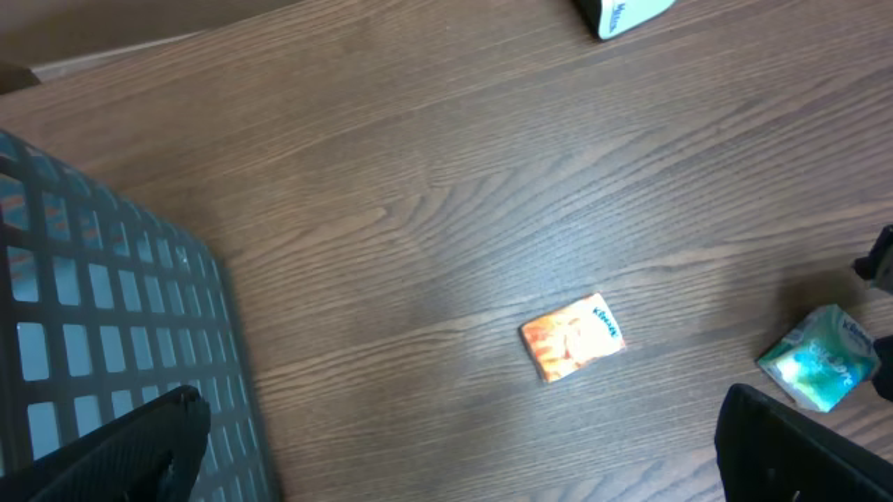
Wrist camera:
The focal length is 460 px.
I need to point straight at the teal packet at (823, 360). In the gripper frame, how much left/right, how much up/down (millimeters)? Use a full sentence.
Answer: It's 286 millimeters right and 151 millimeters down in the gripper's frame.
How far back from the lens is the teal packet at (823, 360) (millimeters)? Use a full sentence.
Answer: The range from the camera to the teal packet at (823, 360) is 340 millimeters.
